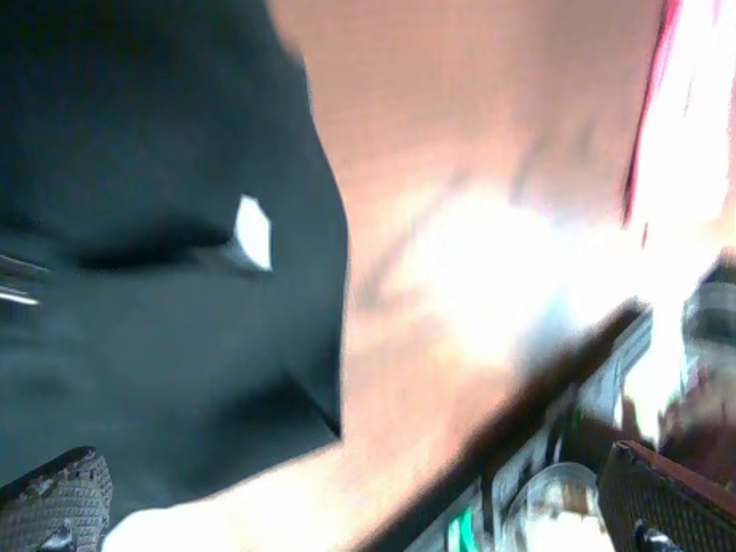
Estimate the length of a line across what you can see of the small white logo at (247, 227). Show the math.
Real size ≈ 3.0 cm
Endpoints: (247, 195), (247, 268)
Size in the image = 268 − 195 = 73 px
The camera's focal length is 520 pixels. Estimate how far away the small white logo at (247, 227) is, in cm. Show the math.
Distance from the camera = focal length × real size / size in the image = 520 × 3.0 / 73 = 21.4 cm
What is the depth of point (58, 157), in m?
0.161
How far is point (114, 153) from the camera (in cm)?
17.1
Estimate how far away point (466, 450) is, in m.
0.373
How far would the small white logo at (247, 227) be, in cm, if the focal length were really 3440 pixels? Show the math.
Distance from the camera = focal length × real size / size in the image = 3440 × 3.0 / 73 = 141.4 cm
